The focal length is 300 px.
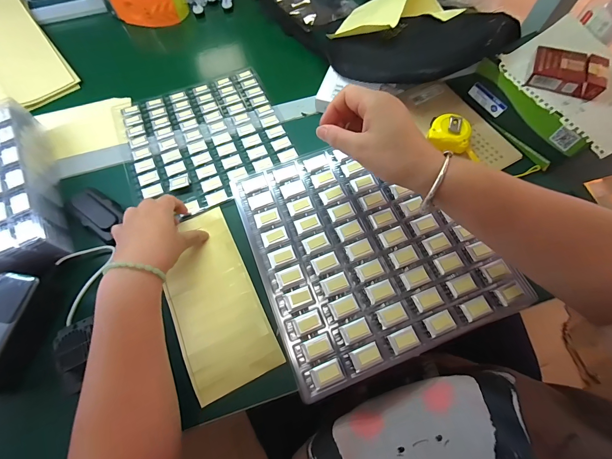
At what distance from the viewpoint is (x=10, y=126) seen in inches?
16.75

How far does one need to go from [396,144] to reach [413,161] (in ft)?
0.071

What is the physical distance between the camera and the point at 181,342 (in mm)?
370

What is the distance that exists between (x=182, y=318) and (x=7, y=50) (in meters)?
0.660

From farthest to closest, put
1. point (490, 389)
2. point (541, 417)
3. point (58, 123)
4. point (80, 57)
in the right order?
1. point (80, 57)
2. point (58, 123)
3. point (490, 389)
4. point (541, 417)

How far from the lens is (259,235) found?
0.357 meters

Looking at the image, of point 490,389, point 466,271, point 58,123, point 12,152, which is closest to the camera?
point 490,389

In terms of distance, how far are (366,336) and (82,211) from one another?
41.7 cm

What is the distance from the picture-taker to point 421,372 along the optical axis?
0.396m

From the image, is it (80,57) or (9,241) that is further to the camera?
(80,57)

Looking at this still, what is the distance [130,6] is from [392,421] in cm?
82.5

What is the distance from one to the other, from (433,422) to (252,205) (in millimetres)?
294

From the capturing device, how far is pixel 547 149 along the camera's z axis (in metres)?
0.440

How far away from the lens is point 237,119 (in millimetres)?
508

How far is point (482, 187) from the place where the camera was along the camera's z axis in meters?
0.254

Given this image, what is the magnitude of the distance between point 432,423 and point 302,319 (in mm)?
152

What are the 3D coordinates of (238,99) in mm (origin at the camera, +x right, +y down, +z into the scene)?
(-120, -229, 526)

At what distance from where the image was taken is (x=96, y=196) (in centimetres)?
43.2

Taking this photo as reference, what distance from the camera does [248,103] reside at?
52.4cm

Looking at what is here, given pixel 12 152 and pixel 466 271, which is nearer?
pixel 466 271

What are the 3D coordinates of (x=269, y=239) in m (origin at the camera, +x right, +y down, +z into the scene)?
(-0.043, 0.011, 0.355)

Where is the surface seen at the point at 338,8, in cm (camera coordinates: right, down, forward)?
(7.6, -51.5, 69.4)
